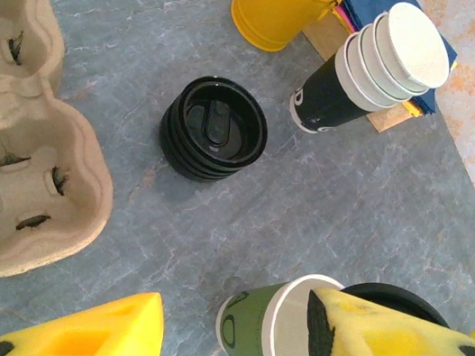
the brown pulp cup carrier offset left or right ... 14.7 cm left
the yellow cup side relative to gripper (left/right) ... Right
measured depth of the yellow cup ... 39.2 cm
